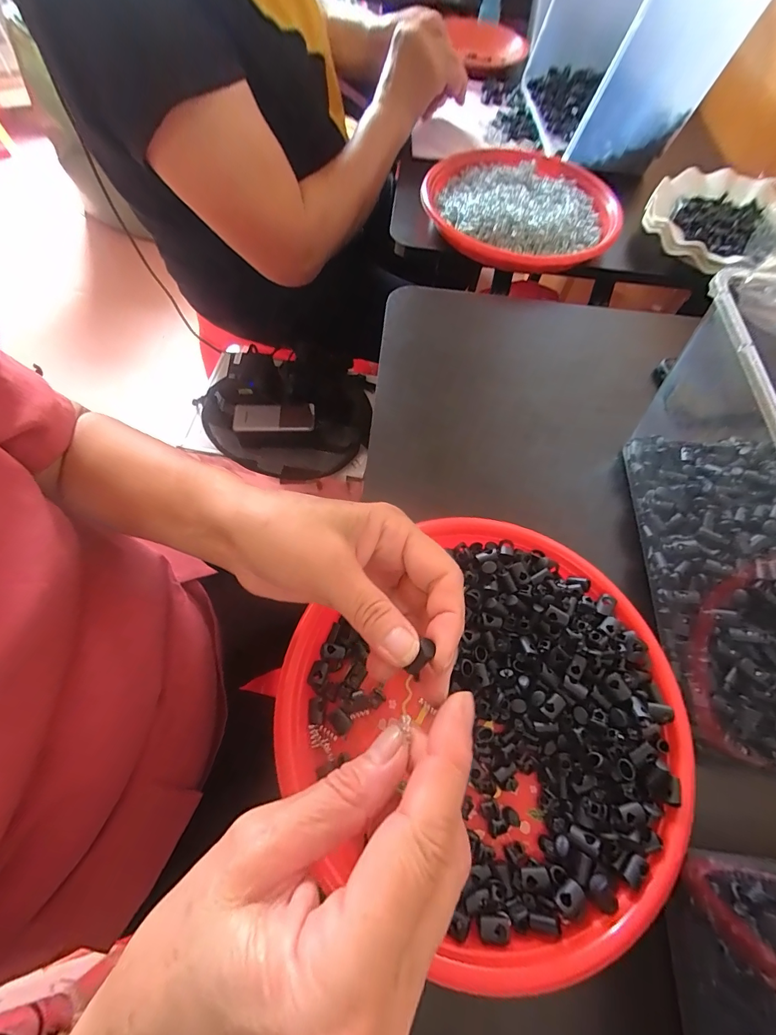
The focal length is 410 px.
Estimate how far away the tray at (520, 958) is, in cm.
25.2
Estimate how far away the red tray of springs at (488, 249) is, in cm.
51.6
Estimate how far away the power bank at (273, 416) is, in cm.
67.0
